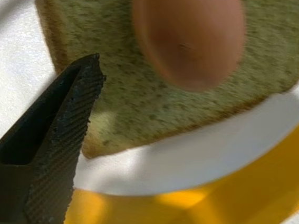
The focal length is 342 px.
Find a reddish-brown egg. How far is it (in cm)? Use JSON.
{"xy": [187, 16], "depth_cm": 12.3}
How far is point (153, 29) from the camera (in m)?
0.13
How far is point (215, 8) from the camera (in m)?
0.12
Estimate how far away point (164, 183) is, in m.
0.20
